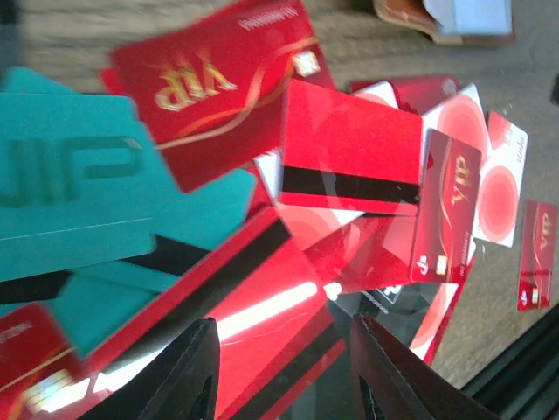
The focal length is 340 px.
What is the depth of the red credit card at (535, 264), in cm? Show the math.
True span ≈ 8.5 cm
Edges: (532, 308), (541, 202)
Span in the image = √((541 - 532)² + (308 - 202)²) = 106 px
Distance from the camera = focal length · true span / span in the image = 340 · 8.5 / 106 = 27.3 cm
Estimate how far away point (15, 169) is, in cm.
10.0
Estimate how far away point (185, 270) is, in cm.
12.7
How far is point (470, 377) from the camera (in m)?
0.23
